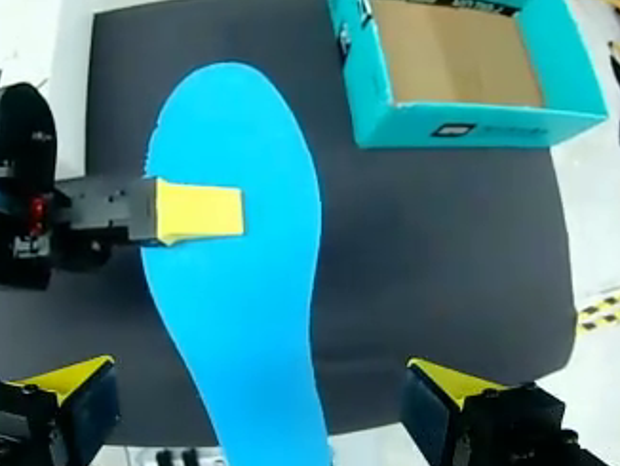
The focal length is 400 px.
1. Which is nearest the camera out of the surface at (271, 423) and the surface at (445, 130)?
The surface at (271, 423).
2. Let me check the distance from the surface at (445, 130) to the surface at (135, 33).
50.7 cm.
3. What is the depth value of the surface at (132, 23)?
55.9 cm.
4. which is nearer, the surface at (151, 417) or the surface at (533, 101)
The surface at (151, 417).
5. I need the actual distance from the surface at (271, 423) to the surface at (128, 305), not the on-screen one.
39.8 cm.
